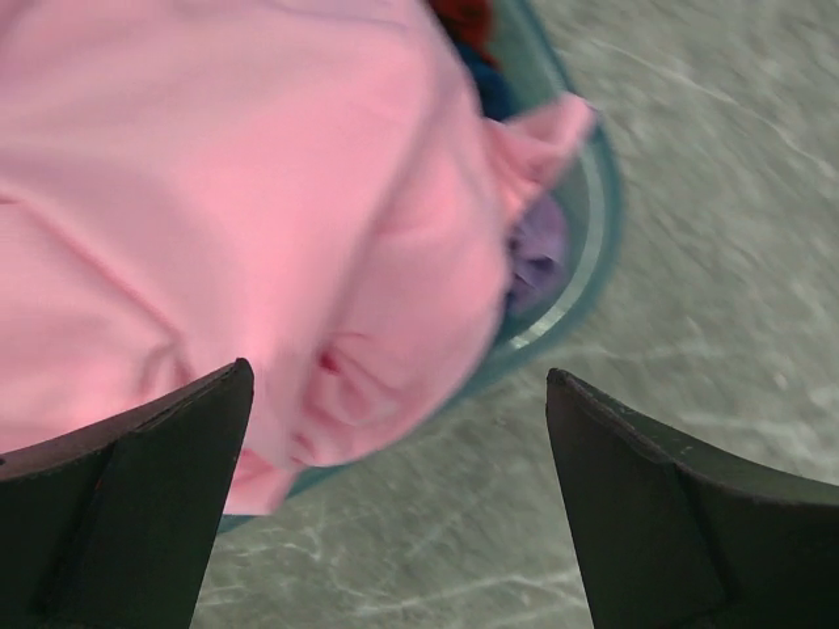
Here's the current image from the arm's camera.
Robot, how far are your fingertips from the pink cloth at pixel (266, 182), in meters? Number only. 0.080
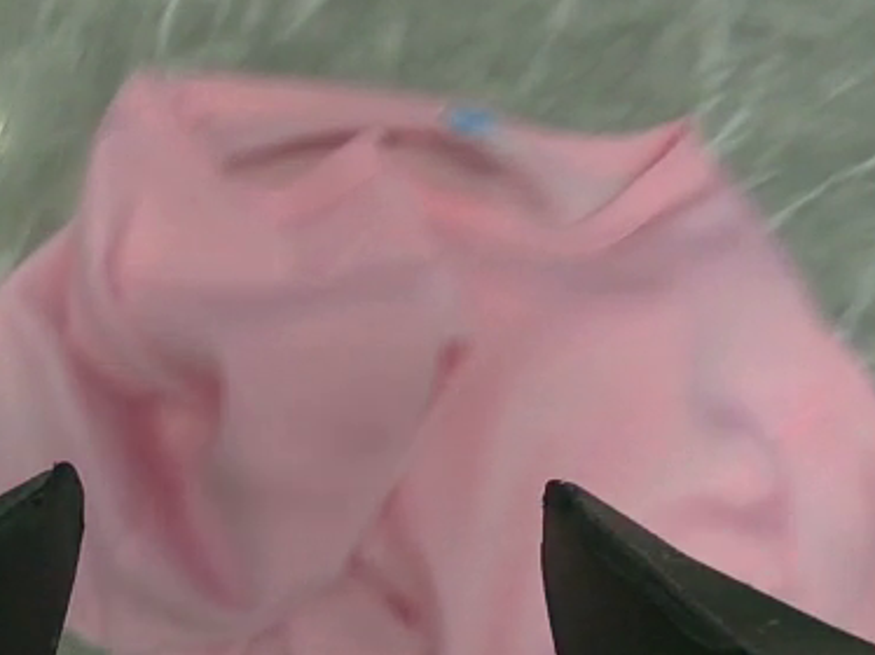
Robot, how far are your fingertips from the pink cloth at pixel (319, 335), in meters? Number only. 0.088
